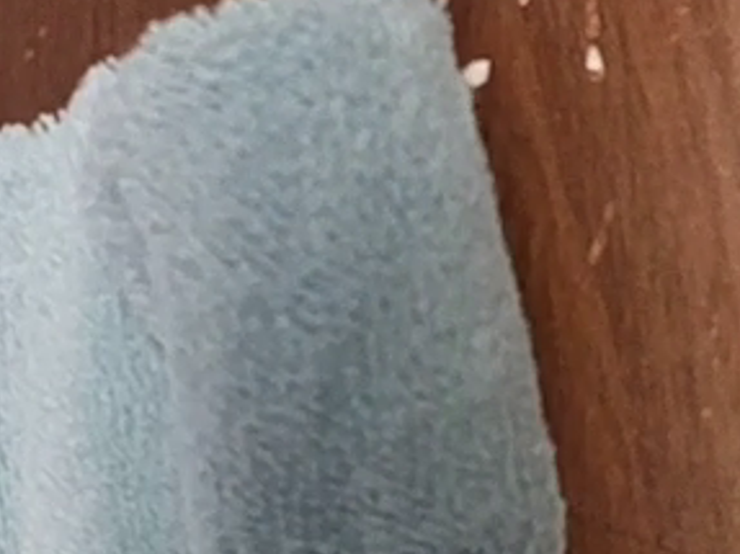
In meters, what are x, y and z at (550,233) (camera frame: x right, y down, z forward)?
(0.022, -0.005, 0.103)

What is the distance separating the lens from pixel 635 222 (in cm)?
9.9

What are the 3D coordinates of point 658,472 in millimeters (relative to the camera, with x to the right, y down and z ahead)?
(33, 22, 95)

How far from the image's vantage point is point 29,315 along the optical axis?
0.118 metres

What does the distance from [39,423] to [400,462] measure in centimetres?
5.4

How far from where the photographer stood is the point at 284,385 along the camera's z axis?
0.326 ft

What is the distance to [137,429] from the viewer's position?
10.7 cm

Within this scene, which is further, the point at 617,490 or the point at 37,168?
the point at 37,168

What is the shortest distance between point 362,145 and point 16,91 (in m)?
0.072

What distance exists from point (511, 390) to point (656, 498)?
21mm

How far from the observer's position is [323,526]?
9.7 cm

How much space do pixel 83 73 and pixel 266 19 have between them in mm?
43

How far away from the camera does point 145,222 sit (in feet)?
0.355

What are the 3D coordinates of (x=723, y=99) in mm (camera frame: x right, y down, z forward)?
(42, -22, 97)

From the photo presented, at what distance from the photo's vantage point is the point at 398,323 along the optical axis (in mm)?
100

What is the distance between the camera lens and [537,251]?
0.103 meters

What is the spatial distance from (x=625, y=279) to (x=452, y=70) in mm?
34

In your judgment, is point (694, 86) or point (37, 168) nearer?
point (694, 86)

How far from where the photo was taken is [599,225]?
101mm

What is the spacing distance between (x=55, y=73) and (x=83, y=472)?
0.067 meters
